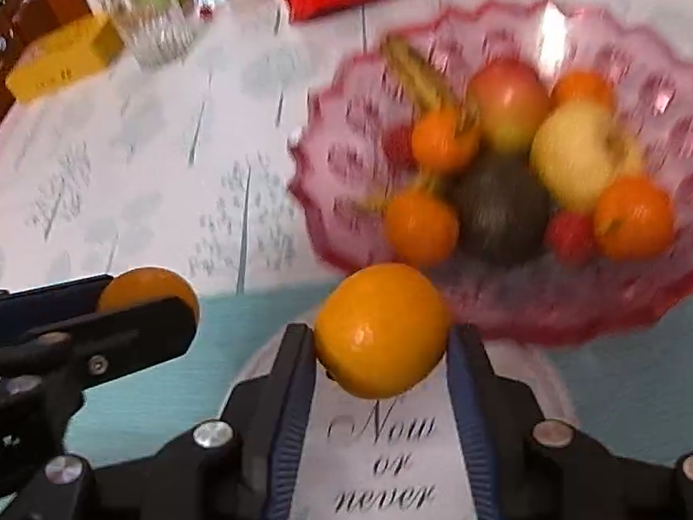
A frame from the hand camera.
Prompt: Tell me the width of the dark avocado at <500, 201> in the real world.
A. 0.158 meters
B. 0.080 meters
C. 0.057 meters
D. 0.112 meters
Response: C

Prompt: Nearer to camera: the yellow box at <81, 48>, or the pink fruit bowl at <546, 302>?
A. the yellow box
B. the pink fruit bowl
Response: B

